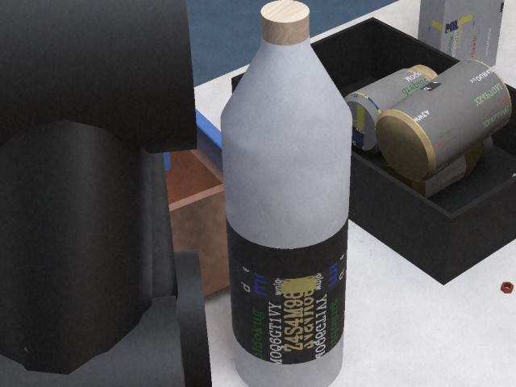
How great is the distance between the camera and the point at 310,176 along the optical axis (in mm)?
631

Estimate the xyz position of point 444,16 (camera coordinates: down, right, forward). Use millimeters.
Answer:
(-191, 201, 1055)

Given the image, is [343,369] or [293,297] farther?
[343,369]

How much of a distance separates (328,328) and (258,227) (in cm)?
11.6

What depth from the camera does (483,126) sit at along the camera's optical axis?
0.881 meters

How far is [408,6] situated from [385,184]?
18.98 inches

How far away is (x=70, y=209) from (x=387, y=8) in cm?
98.5

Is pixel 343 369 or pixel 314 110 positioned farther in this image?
pixel 343 369

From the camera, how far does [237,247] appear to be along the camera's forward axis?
68.9 centimetres

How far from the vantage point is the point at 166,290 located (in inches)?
19.57

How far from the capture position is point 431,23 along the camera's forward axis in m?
1.075

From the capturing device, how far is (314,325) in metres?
0.716

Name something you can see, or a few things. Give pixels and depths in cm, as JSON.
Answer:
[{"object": "bottle", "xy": [287, 208], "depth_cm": 64.4}]

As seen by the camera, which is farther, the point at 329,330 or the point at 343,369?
the point at 343,369

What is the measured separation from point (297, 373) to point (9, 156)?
438 millimetres

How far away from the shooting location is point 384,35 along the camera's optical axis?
1.085 m

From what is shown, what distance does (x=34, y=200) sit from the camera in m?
0.347

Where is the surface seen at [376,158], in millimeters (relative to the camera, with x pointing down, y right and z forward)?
(-36, 121, 1005)
